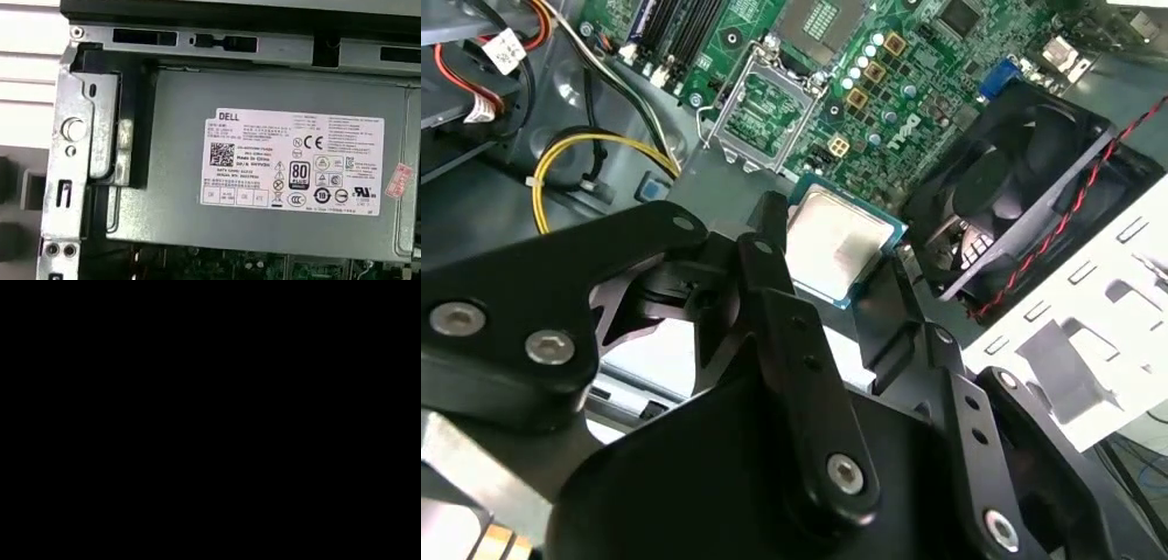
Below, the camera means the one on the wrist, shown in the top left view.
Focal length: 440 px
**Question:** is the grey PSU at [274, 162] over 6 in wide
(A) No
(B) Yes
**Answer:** (A) No

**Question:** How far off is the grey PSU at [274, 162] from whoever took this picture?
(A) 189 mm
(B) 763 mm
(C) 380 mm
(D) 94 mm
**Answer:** (A) 189 mm

